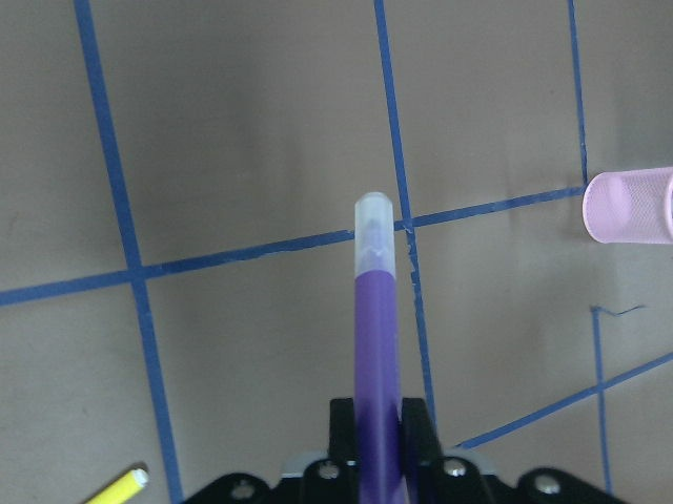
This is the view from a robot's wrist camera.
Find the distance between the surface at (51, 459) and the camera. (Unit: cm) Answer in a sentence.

The camera is separated from the surface at (51, 459) by 36.7 centimeters.

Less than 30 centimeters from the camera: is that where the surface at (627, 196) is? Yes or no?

No

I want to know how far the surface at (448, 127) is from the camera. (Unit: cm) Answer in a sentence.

The range from the camera to the surface at (448, 127) is 48.3 centimeters.

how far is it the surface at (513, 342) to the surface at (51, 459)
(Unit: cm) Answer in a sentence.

The surface at (513, 342) and the surface at (51, 459) are 47.5 centimeters apart.

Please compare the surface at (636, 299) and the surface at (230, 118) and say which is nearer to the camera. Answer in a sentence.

In this photo, of the surface at (636, 299) and the surface at (230, 118), the one closer to the camera is the surface at (230, 118).

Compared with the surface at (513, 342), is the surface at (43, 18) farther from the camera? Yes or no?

No

